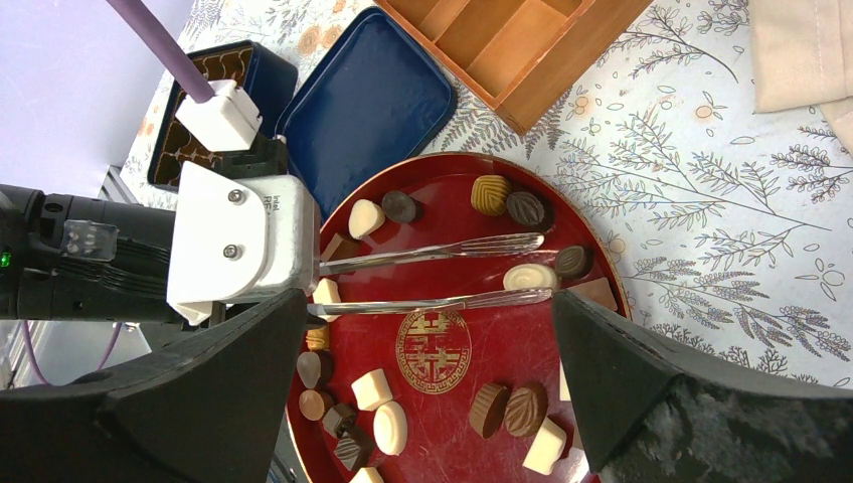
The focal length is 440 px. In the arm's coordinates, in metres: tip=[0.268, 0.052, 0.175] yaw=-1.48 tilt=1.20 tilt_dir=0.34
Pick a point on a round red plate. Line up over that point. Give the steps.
Round red plate: at (452, 352)
Spot straight below the gripper: (571, 327)
Error right in the picture ≈ -0.091 m
Error up in the picture ≈ -0.015 m
Picture right, in the arm's axes = (cos(yaw), sin(yaw)) = (cos(-1.48), sin(-1.48)) = (0.091, -0.996)
Picture up, in the arm's axes = (-sin(yaw), cos(yaw)) = (0.996, 0.091)
Move = error right × picture right + error up × picture up = -0.091 × (0.091, -0.996) + (-0.015) × (0.996, 0.091) = (-0.023, 0.089) m
Goal = tip + move = (0.268, 0.052) + (-0.023, 0.089) = (0.245, 0.141) m
Distance to move = √((-0.023)² + 0.089²) = 0.092 m
Already lined up (within 0.02 m)? 0.092 ≥ 0.02, so no
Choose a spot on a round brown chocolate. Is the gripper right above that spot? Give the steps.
Round brown chocolate: at (315, 401)
Spot straight below the gripper: (571, 327)
Error right in the picture ≈ -0.220 m
Error up in the picture ≈ -0.054 m
Picture right, in the arm's axes = (cos(yaw), sin(yaw)) = (cos(-1.48), sin(-1.48)) = (0.091, -0.996)
Picture up, in the arm's axes = (-sin(yaw), cos(yaw)) = (0.996, 0.091)
Move = error right × picture right + error up × picture up = -0.220 × (0.091, -0.996) + (-0.054) × (0.996, 0.091) = (-0.074, 0.214) m
Goal = tip + move = (0.268, 0.052) + (-0.074, 0.214) = (0.194, 0.266) m
Distance to move = √((-0.074)² + 0.214²) = 0.226 m
Lined up (within 0.02 m)? 0.226 ≥ 0.02, so no
